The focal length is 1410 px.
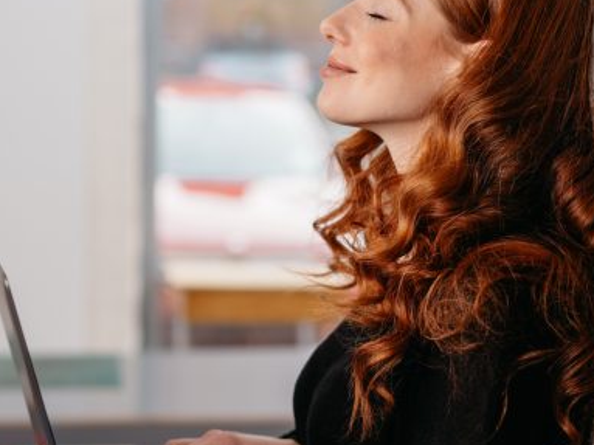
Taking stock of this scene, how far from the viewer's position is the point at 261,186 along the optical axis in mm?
5878

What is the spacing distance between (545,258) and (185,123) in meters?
4.35

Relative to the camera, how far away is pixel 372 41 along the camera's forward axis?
150 cm

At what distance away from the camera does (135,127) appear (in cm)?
531

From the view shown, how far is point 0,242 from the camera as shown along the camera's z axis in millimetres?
5114

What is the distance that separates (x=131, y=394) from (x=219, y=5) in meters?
2.55

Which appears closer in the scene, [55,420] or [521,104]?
[521,104]

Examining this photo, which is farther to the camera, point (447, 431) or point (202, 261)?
point (202, 261)

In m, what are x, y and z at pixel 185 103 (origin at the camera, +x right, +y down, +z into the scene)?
(-0.45, -0.48, 5.68)

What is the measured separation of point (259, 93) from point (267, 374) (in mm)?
2156

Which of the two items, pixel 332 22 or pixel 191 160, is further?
pixel 191 160

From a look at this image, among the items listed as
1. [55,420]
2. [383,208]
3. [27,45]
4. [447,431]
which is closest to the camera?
[447,431]

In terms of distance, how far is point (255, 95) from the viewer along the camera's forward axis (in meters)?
5.85

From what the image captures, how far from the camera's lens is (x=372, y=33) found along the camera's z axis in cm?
150

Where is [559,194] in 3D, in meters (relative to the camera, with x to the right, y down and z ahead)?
(0.27, -0.03, 1.47)

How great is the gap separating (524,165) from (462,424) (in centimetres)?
29

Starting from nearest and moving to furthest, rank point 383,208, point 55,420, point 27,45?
point 383,208, point 55,420, point 27,45

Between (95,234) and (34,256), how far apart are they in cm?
28

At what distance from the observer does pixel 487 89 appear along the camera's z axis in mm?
1439

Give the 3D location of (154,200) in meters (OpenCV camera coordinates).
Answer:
(-0.56, -0.08, 5.49)

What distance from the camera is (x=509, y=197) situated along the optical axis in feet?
4.75

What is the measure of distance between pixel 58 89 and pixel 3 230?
0.55 metres

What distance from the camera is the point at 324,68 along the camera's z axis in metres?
1.52
